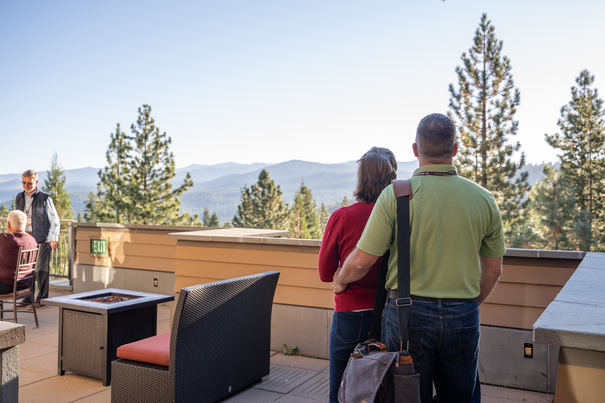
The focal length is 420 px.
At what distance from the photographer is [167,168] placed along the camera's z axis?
147ft

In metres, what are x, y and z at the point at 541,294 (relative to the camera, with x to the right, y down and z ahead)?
(1.81, 0.71, 3.22)

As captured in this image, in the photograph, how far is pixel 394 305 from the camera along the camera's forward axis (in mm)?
1581

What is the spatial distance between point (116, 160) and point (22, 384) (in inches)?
1873

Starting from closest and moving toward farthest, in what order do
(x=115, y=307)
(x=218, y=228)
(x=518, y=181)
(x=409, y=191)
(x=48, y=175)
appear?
1. (x=409, y=191)
2. (x=115, y=307)
3. (x=218, y=228)
4. (x=518, y=181)
5. (x=48, y=175)

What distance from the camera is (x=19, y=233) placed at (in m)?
4.93

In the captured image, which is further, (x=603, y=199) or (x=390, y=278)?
(x=603, y=199)

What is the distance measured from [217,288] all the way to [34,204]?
14.8 feet

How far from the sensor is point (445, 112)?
102 feet

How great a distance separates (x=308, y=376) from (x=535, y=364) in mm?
1761

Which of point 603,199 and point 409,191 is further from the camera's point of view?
point 603,199

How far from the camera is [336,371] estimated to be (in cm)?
206

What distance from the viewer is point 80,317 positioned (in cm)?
345

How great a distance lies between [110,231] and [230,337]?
4.63 meters

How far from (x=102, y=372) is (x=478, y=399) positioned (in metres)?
2.88

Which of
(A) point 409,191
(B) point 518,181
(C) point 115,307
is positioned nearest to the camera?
(A) point 409,191

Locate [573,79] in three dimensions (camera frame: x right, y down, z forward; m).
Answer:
(20.84, -9.36, 32.66)

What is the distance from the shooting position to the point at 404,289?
1517mm

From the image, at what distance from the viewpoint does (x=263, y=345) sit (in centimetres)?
337

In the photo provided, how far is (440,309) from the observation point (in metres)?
1.53

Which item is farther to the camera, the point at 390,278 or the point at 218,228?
the point at 218,228

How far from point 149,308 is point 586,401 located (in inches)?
133

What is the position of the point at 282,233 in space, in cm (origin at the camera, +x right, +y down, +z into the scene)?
(-25, 41, 532)
